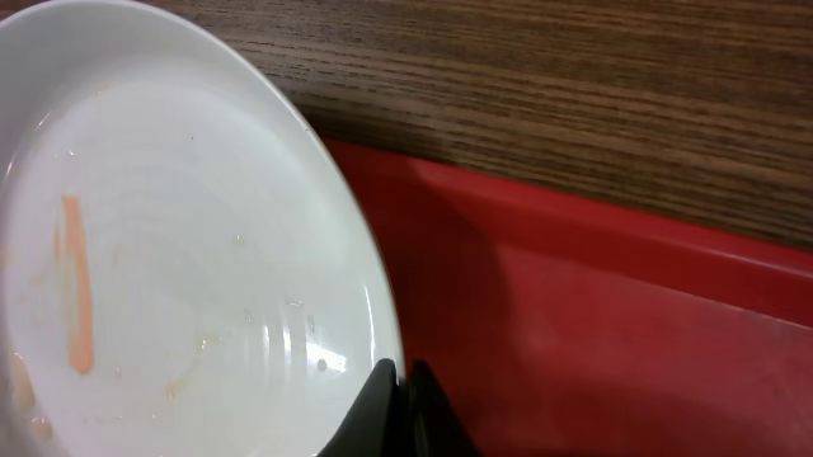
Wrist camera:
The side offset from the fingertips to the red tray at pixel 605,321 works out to 5.1 centimeters to the right.
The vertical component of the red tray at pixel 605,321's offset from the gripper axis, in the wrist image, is 0.7 centimeters up.
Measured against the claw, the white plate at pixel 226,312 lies left.
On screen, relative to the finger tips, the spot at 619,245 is higher.
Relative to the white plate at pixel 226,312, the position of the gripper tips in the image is lower.
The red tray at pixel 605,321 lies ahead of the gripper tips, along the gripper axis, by 1.2 centimeters.
